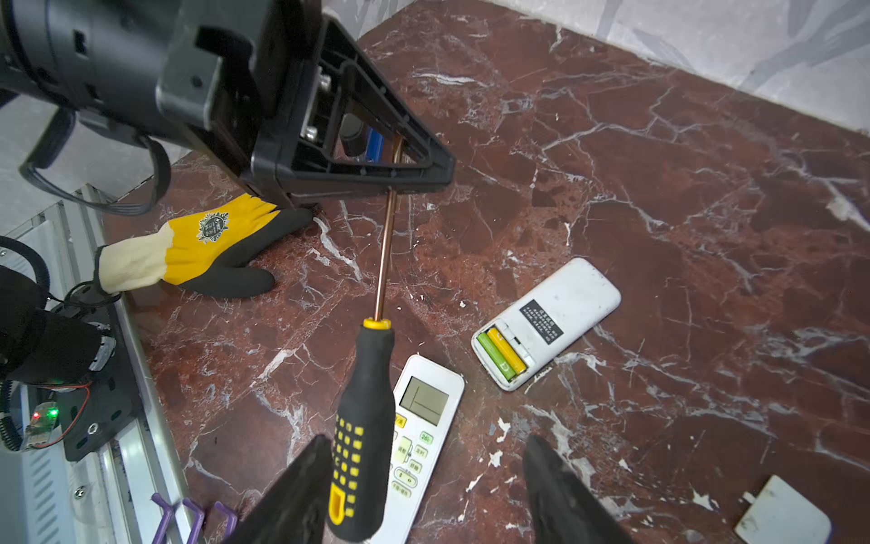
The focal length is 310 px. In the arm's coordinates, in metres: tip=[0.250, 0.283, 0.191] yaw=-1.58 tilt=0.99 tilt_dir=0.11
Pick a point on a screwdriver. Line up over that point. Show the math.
Screwdriver: at (367, 405)
Where the gripper would land: (459, 455)
Error right in the picture ≈ -0.030 m
Error up in the picture ≈ 0.018 m
Picture right, in the arm's axes = (cos(yaw), sin(yaw)) = (cos(-1.58), sin(-1.58)) = (-0.009, -1.000)
Picture up, in the arm's axes = (-sin(yaw), cos(yaw)) = (1.000, -0.009)
Move = error right * picture right + error up * picture up = -0.030 * (-0.009, -1.000) + 0.018 * (1.000, -0.009) = (0.018, 0.030) m
Target = tip + move = (0.250, 0.283) + (0.018, 0.030) = (0.268, 0.313) m
Distance to move = sqrt(0.018^2 + 0.030^2) = 0.035 m
Lined up already (within 0.02 m)? 0.035 >= 0.02, so no
